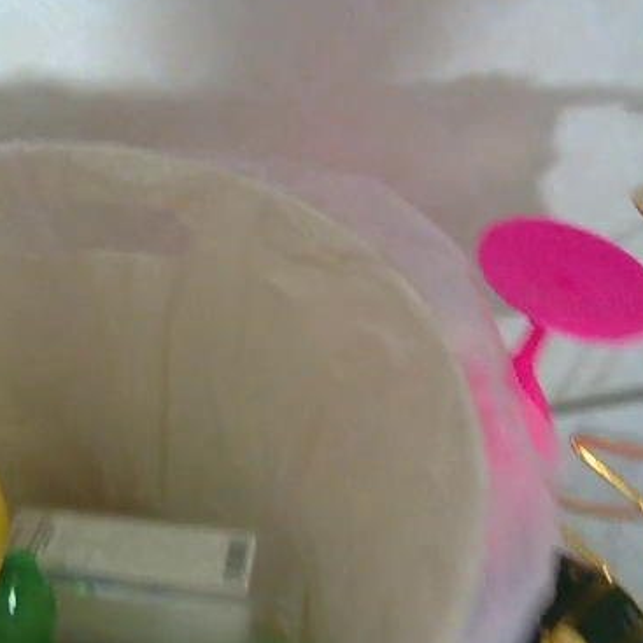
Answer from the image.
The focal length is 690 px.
gripper-frame offset to the white-labelled bottle near (134, 556) in inches? Seen from the gripper's frame, the fingertips reach the white-labelled bottle near (134, 556) by moving 4 in left, 8 in down and 6 in forward.
How far laterally do the gripper fingers have to travel to be aligned with the bin near (170, 347) in inches? The side-to-side move that centers the gripper on the bin near (170, 347) is 3 in left.
How far back from the lens is the bin near (170, 347) in inches? The bin near (170, 347) has a depth from the camera of 14 in.
